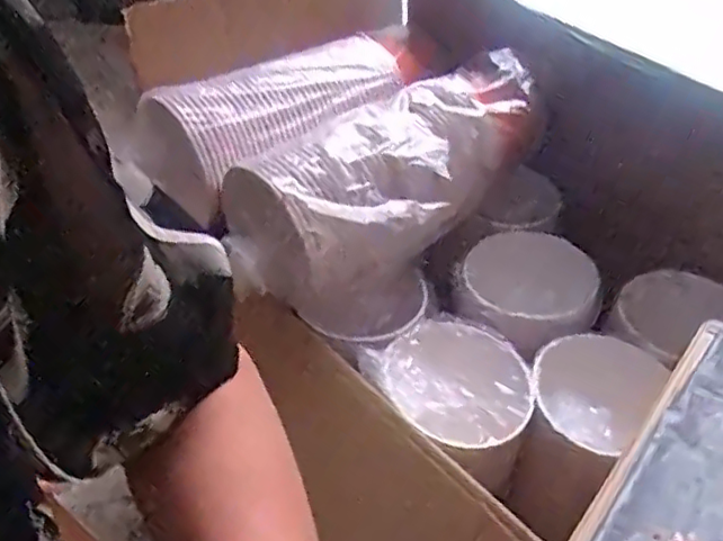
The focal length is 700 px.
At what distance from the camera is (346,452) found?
0.715 meters

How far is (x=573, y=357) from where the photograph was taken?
828 mm

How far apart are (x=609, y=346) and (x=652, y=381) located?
0.059 m

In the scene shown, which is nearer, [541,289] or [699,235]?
[541,289]

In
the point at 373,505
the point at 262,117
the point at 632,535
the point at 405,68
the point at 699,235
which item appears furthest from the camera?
the point at 699,235

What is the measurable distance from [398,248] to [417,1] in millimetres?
465

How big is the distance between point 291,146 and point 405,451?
1.110ft

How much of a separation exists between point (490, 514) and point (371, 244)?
0.286 metres

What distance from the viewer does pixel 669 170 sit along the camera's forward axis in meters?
1.071

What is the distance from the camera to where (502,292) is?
848 millimetres

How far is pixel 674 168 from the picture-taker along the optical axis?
41.87 inches

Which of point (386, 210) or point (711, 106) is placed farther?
point (711, 106)

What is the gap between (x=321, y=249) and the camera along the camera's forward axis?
2.325 ft

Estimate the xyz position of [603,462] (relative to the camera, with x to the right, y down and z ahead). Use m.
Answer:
(0.237, 0.189, 0.693)

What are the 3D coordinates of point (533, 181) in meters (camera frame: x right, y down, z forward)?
(0.268, -0.139, 1.100)

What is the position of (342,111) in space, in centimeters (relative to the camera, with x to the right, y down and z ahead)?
(-2.1, -17.9, 79.3)

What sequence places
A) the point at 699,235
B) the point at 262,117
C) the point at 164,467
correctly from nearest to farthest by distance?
the point at 164,467
the point at 262,117
the point at 699,235

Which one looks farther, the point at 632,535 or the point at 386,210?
the point at 386,210

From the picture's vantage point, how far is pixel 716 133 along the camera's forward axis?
899mm

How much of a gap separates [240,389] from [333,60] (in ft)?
1.980

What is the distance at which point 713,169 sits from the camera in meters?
0.995

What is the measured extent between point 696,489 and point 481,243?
1.668 ft

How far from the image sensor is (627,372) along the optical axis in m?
0.801
